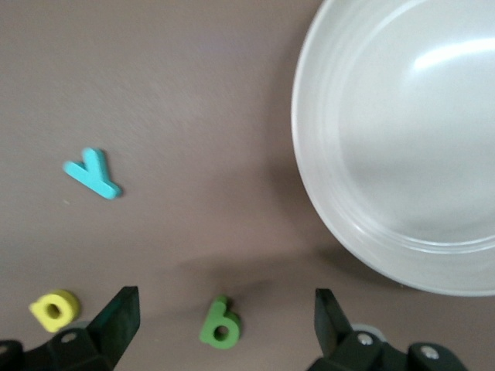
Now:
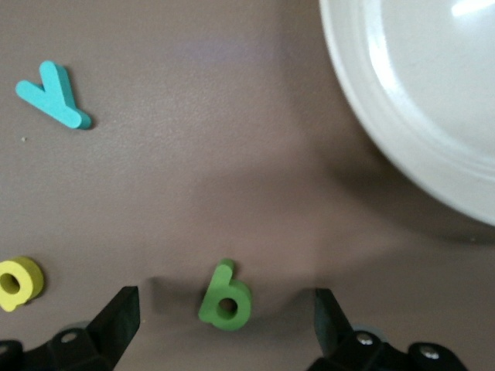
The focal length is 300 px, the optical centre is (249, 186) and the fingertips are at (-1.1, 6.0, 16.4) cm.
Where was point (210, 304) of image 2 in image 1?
[208, 329]
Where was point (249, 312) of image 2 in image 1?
[238, 336]
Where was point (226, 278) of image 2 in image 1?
[221, 311]
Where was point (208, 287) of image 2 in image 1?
[206, 317]
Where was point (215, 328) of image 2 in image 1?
[211, 348]
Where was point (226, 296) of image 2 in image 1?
[220, 324]
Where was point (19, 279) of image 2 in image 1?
[60, 308]
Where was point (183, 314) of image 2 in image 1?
[186, 337]
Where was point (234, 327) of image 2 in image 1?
[227, 346]
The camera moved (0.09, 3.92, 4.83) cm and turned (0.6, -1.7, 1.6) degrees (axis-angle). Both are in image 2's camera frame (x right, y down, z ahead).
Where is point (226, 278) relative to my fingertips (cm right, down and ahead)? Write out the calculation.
Match in image 1: (221, 311)
Lens distortion: small
Corrected for the turn = (221, 311) rotated by (-0.6, 1.7, -1.6) degrees = (233, 315)
Disparity in y = 315 − 278 = 37 px
Pixels from centre = 315 − 186 = 129 px
Depth = (focal length × move down − pixels from centre × move ahead) / disparity = (300 × 3.92 − 129 × 4.83) / 37 = (1176 − 623.07) / 37 = 552.93 / 37 = 14.9 cm
Right of the camera = (x − centre x) × depth / focal length = (226 − 249) × 14.9 / 300 = -1.1 cm
Down from the camera = (y − centre y) × depth / focal length = (278 − 186) × 14.9 / 300 = 4.6 cm
From the fingertips = (right, down, depth) − fingertips = (-1.1, 4.6, 14.9) − (-1.1, 6.0, 16.4) = (0.0, -1.4, -1.5) cm
Is that point where the fingertips would close? maybe
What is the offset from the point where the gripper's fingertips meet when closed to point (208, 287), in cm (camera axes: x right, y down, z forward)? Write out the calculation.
Match in image 1: (206, 317)
Lens distortion: small
Corrected for the turn = (206, 317) rotated by (-0.6, 1.7, -1.6) degrees = (219, 321)
Disparity in y = 321 − 287 = 34 px
Pixels from centre = 321 − 186 = 135 px
Depth = (focal length × move down − pixels from centre × move ahead) / disparity = (300 × 3.92 − 135 × 4.83) / 34 = (1176 − 652.05) / 34 = 523.95 / 34 = 15.4 cm
Right of the camera = (x − centre x) × depth / focal length = (208 − 249) × 15.4 / 300 = -2.1 cm
Down from the camera = (y − centre y) × depth / focal length = (287 − 186) × 15.4 / 300 = 5.2 cm
From the fingertips = (right, down, depth) − fingertips = (-2.1, 5.2, 15.4) − (-1.1, 6.0, 16.4) = (-1.0, -0.8, -1.0) cm
Is that point where the fingertips would close? yes
